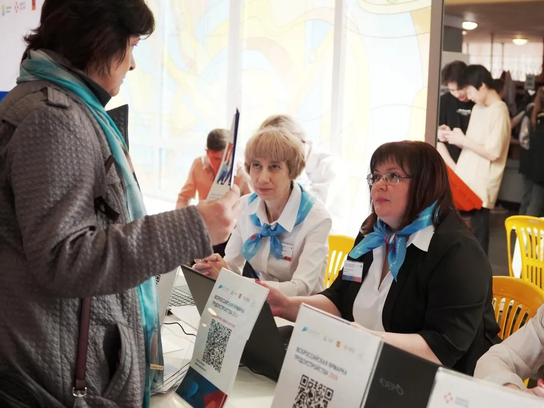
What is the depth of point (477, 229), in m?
4.85
